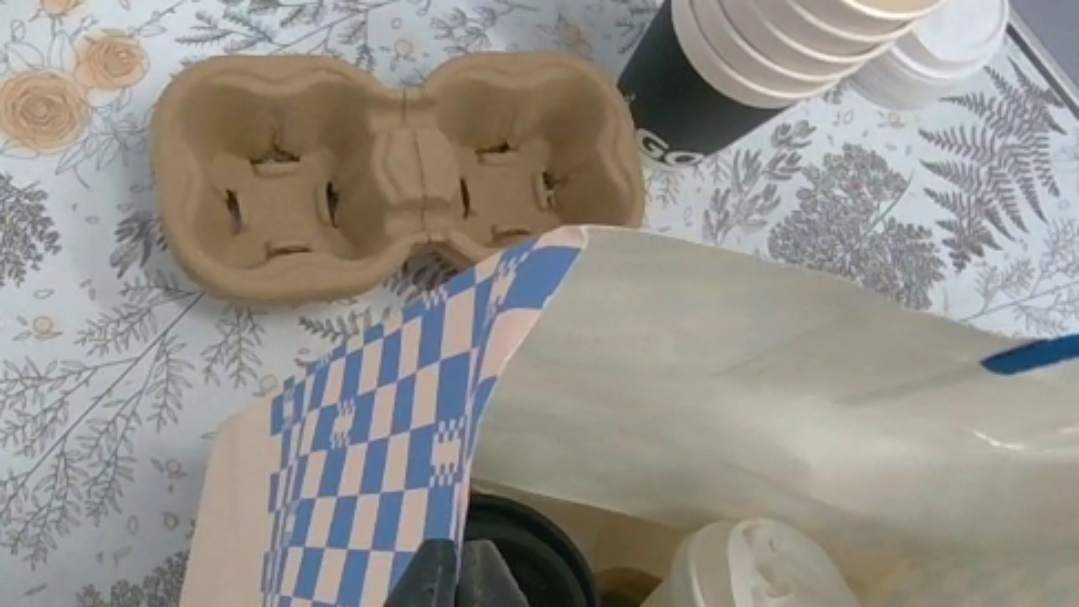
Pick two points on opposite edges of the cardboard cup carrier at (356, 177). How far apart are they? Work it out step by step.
Physical size ≈ 21.6 cm
Opposite edges: (155, 183), (642, 170)
Apparent size = √((642 − 155)² + (183 − 170)²) = 487 px
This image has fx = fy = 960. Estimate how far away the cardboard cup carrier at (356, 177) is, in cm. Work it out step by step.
Distance from the camera = focal length × physical size ÷ apparent size = 960 × 21.6 ÷ 487 = 42.6 cm
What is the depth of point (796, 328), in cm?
20.7
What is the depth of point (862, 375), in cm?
22.7
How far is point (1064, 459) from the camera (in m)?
0.260
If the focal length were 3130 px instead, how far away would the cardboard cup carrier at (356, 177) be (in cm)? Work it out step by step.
Distance from the camera = focal length × physical size ÷ apparent size = 3130 × 21.6 ÷ 487 = 138.8 cm
